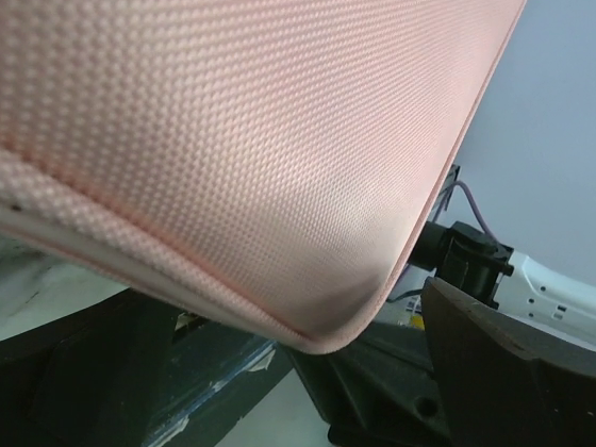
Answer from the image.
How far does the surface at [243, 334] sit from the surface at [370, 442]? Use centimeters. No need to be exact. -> Roughly 13 centimeters
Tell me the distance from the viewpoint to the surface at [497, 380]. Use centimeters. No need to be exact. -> Roughly 8 centimeters
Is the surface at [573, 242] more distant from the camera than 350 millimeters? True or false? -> True
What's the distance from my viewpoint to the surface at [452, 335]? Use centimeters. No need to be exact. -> Roughly 11 centimeters
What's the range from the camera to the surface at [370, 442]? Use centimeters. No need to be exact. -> Roughly 19 centimeters
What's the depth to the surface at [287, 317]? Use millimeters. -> Roughly 110 millimeters
